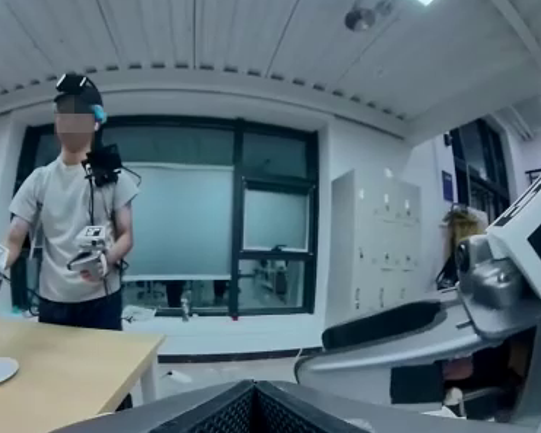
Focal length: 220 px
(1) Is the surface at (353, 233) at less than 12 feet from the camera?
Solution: Yes
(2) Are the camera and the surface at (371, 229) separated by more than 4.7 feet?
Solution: Yes
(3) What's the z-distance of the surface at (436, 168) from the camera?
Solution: Approximately 9.7 feet
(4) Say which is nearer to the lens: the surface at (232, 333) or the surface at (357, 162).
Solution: The surface at (232, 333)
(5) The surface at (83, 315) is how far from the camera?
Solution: Approximately 2.1 feet
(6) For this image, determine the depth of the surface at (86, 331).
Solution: Approximately 1.7 feet
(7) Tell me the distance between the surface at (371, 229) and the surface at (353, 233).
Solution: Approximately 0.6 feet
